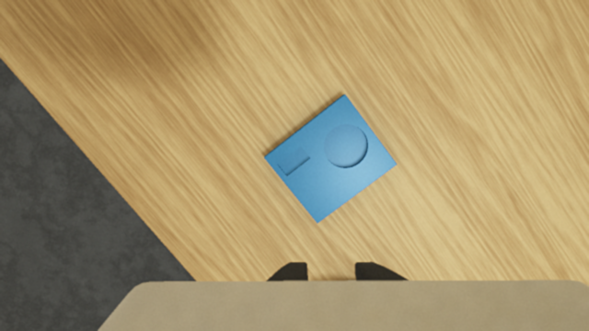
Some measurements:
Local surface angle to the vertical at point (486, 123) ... 90 deg
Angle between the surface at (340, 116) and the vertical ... 90 deg
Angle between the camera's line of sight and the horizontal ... 79 deg
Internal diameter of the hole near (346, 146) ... 4.6 centimetres
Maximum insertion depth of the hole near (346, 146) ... 0.6 centimetres
